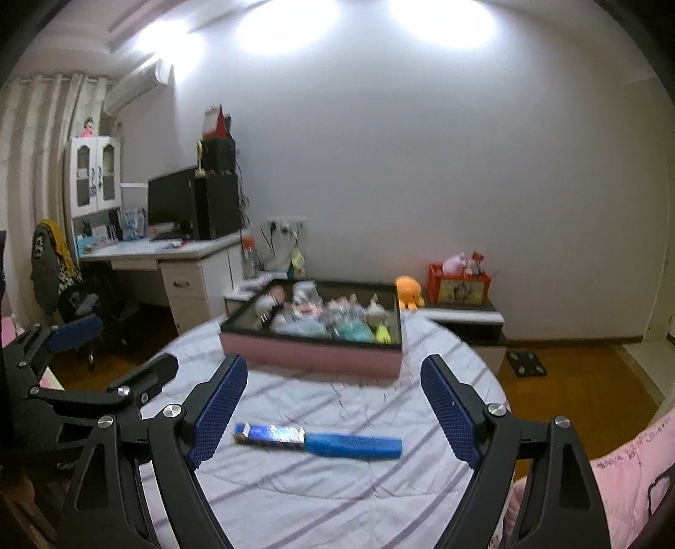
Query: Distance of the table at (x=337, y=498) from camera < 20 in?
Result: Yes
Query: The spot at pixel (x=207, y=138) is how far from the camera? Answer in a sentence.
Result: The distance from the camera to the spot at pixel (x=207, y=138) is 45.0 in.
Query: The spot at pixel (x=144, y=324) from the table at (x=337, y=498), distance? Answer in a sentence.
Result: Taking depth into account, the spot at pixel (x=144, y=324) and the table at (x=337, y=498) are 91.1 in apart.
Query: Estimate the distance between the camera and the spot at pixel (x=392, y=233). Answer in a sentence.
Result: Relative to the camera, the spot at pixel (x=392, y=233) sits at a depth of 55.7 in.
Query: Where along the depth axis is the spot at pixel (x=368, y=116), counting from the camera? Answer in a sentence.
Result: The camera's distance to the spot at pixel (x=368, y=116) comes out to 47.3 in.
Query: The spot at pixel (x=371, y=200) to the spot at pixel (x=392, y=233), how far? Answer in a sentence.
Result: The vector from the spot at pixel (x=371, y=200) to the spot at pixel (x=392, y=233) has a length of 8.6 in.
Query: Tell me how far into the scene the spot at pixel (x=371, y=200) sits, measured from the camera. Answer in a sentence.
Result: From the lens, the spot at pixel (x=371, y=200) is about 54.0 in away.
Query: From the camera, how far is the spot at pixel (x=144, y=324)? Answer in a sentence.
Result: From the viewpoint of this photo, the spot at pixel (x=144, y=324) is 71.6 in away.
